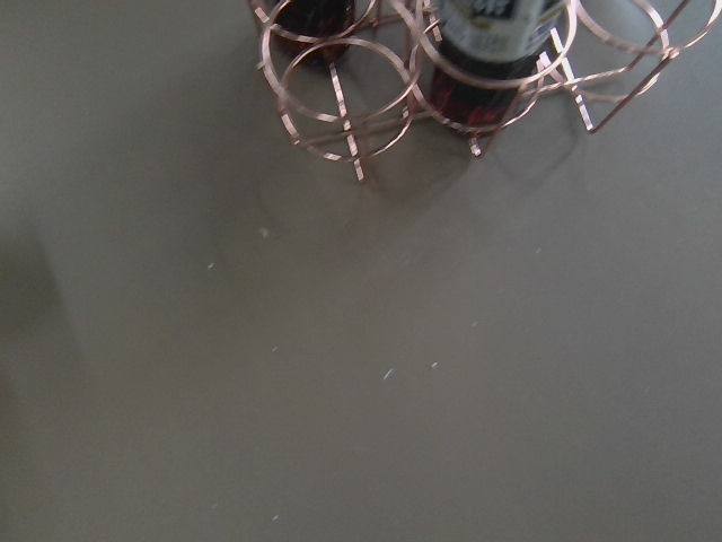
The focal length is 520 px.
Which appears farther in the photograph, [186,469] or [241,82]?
[241,82]

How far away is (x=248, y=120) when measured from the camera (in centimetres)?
40.4

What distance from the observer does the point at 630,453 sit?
0.372 m

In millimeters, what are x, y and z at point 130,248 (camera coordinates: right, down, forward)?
(-170, -18, 385)

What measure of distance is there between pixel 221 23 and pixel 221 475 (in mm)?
343

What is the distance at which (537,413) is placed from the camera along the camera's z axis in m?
0.375

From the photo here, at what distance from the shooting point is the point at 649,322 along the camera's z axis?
388 millimetres

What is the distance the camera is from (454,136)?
0.407 meters

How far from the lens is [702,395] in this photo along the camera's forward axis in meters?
0.380

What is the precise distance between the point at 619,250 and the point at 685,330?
0.246 feet

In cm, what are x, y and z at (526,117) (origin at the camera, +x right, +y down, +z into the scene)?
(12.9, -12.2, 41.1)

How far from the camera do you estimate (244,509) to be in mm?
358

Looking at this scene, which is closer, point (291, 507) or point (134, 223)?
point (291, 507)

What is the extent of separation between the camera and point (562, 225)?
0.398 m

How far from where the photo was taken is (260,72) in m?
0.411

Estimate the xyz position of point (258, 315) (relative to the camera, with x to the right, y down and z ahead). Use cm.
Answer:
(-7.4, 3.0, 38.0)

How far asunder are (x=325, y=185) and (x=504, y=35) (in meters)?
0.164

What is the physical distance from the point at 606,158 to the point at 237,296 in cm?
30.1

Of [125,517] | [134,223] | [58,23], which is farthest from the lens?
[58,23]

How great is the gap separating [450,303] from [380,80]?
0.599 feet

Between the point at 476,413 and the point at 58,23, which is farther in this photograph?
the point at 58,23

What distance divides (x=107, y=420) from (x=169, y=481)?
6.1cm

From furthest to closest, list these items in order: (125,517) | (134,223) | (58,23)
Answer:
(58,23) → (134,223) → (125,517)
